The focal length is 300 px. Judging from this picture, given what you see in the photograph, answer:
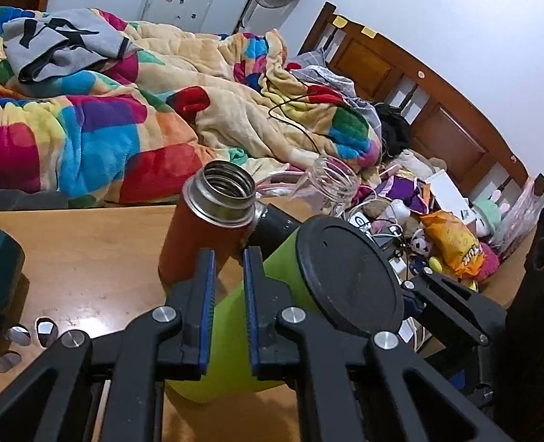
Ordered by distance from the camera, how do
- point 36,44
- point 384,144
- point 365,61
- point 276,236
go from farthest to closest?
1. point 365,61
2. point 384,144
3. point 36,44
4. point 276,236

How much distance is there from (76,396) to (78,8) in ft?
7.161

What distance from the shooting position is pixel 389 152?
105.8 cm

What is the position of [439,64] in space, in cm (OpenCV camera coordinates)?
(78.4, -65.9, 105.8)

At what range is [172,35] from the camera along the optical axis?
904mm

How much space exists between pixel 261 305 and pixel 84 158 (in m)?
0.438

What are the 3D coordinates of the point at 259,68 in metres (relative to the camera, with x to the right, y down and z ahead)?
(-0.032, -0.495, 0.887)

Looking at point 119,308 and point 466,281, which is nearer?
point 119,308

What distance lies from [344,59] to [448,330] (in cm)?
159.1

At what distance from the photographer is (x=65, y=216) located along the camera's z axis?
0.261 metres

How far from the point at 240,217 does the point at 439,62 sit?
52.70 inches

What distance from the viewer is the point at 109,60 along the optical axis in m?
0.550

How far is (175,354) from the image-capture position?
0.230 feet

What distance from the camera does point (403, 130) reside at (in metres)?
1.072

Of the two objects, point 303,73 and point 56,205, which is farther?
point 303,73

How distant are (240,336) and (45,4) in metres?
2.157

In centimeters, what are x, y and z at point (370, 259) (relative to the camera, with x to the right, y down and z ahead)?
(4.7, 1.9, 13.7)

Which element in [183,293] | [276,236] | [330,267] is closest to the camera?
[183,293]

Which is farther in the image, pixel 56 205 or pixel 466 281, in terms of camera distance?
pixel 466 281

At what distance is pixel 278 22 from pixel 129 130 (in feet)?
5.951

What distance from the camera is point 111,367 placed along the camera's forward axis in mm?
65

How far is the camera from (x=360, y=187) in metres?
0.912

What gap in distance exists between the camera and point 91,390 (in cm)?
6.0
